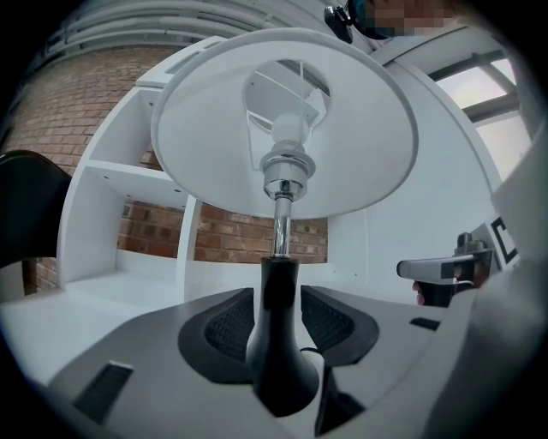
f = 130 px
The Euclidean distance from the surface at 335,266 to the surface at 384,286 measures 28.3 centimeters.
From where the picture was taken, the surface at 270,314 is about 8.8 centimeters away.
Relative to the camera, the surface at 335,266 sits at a depth of 67.6 centimeters.
In this image, the depth of the surface at 384,286 is roughly 43.9 centimeters.
From the viewpoint of this photo, the surface at 190,245 is 24.0 centimeters away.
The surface at 358,224 is at a depth of 60.1 centimeters.
Measured from the camera, the surface at 315,271 sits behind the surface at 157,247 by 26.5 centimeters.
The straight-line distance between the surface at 270,314 and the surface at 315,271 is 62.1 centimeters.
